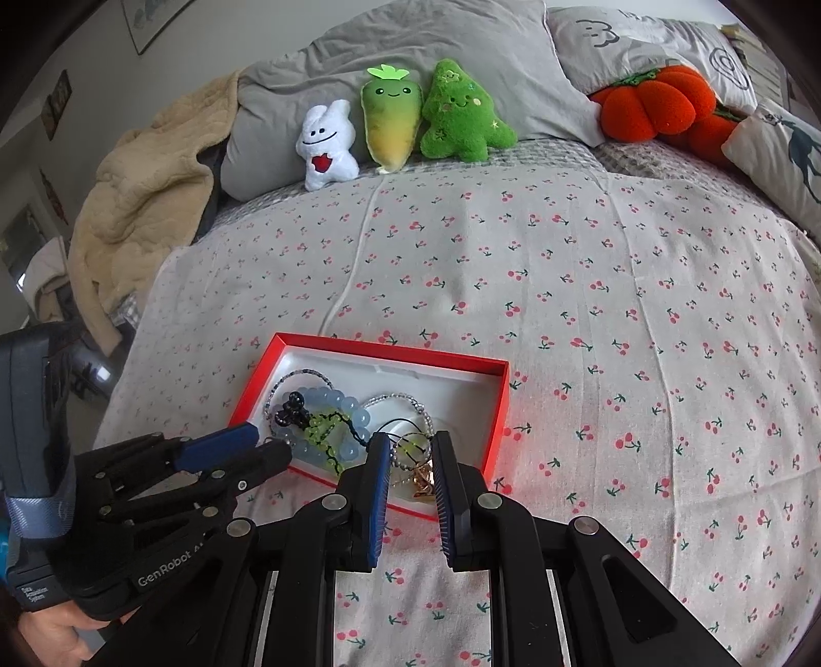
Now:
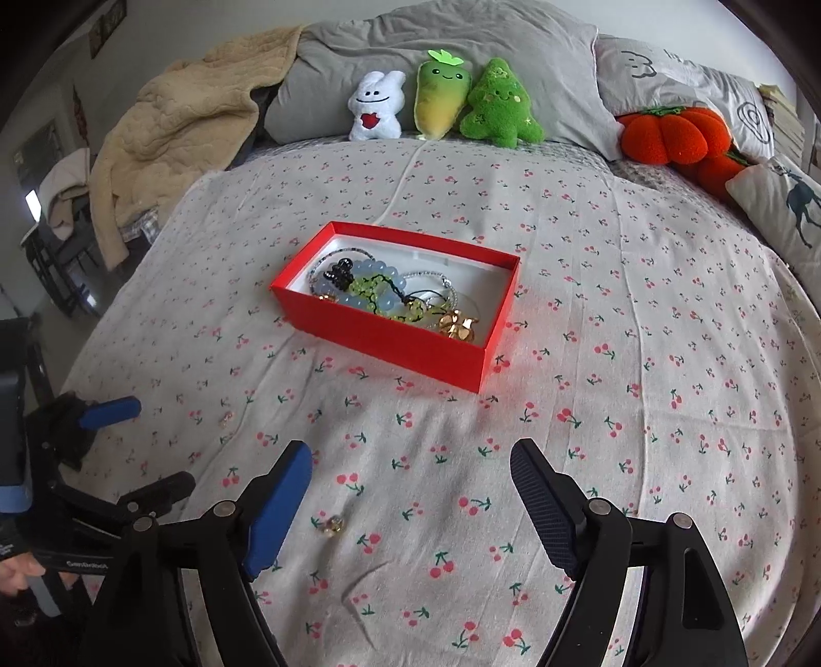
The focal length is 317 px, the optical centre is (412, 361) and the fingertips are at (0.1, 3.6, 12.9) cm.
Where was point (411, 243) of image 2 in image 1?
[371, 354]
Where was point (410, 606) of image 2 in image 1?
out of view
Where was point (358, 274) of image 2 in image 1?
[314, 408]
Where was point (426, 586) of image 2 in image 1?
out of view
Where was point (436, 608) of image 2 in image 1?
out of view
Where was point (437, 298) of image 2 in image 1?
[410, 428]
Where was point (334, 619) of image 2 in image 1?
out of view
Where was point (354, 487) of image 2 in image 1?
[355, 641]
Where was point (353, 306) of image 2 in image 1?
[312, 462]
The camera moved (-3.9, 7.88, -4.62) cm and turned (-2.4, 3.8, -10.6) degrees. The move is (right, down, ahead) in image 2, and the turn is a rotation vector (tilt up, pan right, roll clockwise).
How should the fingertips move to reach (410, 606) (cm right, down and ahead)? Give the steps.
In image 1: out of view, so can't triangulate
Depth by eye ≈ 13.4 cm
Right of the camera ≈ -0.1 cm
Down from the camera ≈ 13.3 cm
Offset = (right, down, depth) − fingertips = (-0.1, 13.3, 13.4) − (0.1, 3.6, 12.9) = (-0.2, 9.7, 0.5) cm
Between the fingers? no
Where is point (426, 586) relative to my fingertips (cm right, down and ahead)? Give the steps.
In image 1: out of view, so can't triangulate
Depth by eye ≈ 14.4 cm
Right of the camera ≈ 0.8 cm
Down from the camera ≈ 12.6 cm
Offset = (right, down, depth) − fingertips = (0.8, 12.6, 14.4) − (0.1, 3.6, 12.9) = (0.7, 9.0, 1.5) cm
Between the fingers? no
